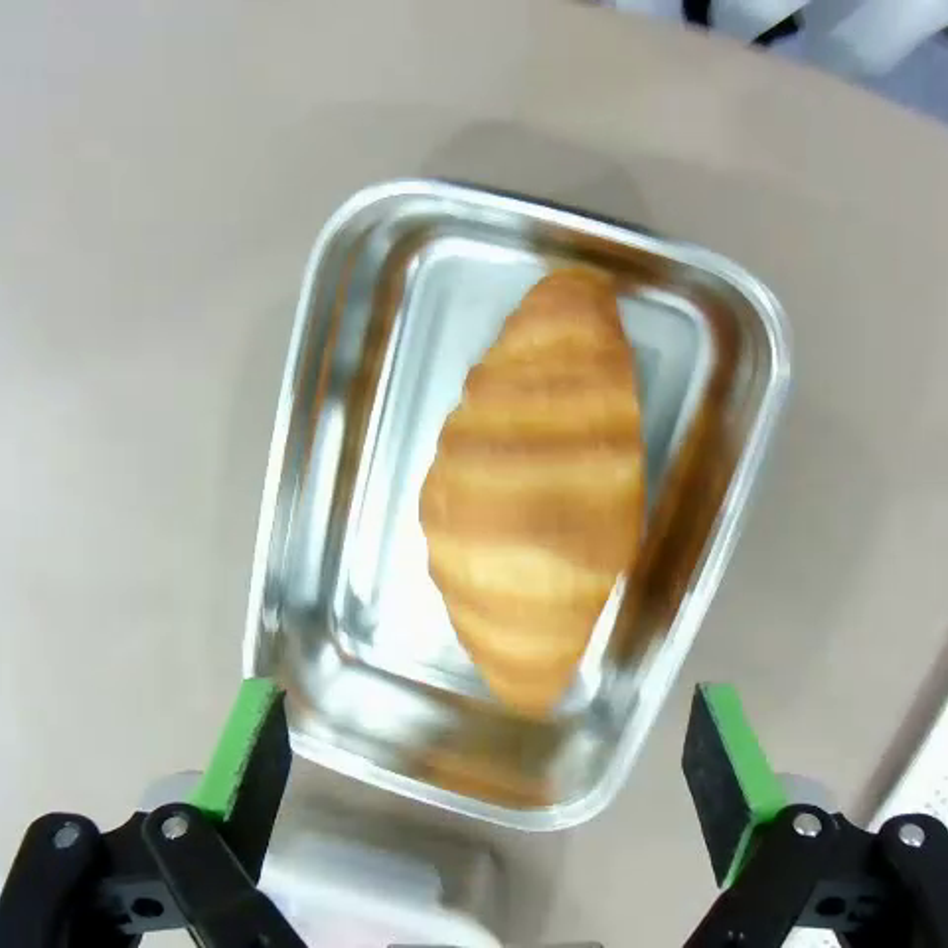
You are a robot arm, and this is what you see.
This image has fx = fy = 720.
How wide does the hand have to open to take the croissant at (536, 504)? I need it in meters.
0.066 meters.
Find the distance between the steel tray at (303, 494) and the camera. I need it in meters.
0.221 meters.
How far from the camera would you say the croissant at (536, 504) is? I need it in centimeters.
19.6 centimeters.
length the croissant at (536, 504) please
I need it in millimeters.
111 millimeters.
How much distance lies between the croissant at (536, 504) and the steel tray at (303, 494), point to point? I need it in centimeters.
7.6 centimeters.
